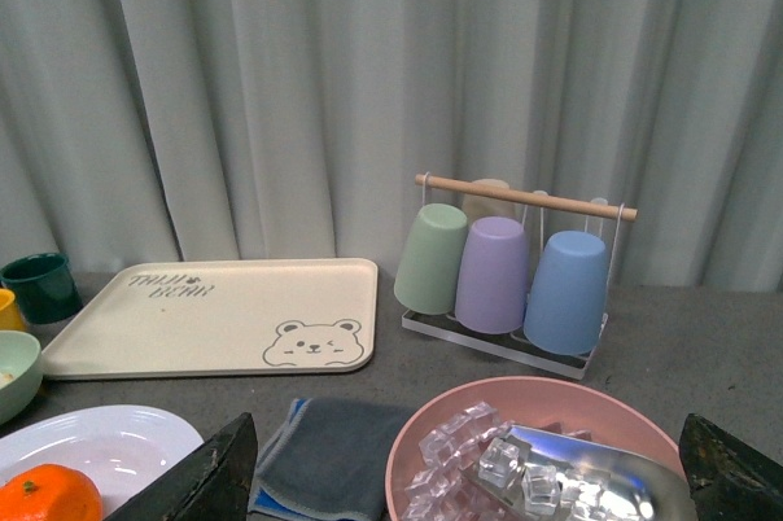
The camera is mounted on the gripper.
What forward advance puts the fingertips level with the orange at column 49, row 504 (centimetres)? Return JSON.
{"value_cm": 16.4}
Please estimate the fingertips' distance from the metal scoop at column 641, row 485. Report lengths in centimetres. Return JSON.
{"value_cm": 27.1}
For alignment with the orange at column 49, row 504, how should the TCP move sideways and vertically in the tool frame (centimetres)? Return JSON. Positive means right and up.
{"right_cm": -26.3, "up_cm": -22.6}
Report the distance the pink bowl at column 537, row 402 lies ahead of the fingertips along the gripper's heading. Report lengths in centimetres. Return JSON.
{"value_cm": 24.3}
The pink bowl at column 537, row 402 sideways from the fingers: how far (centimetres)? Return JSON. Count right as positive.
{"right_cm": 8.8}
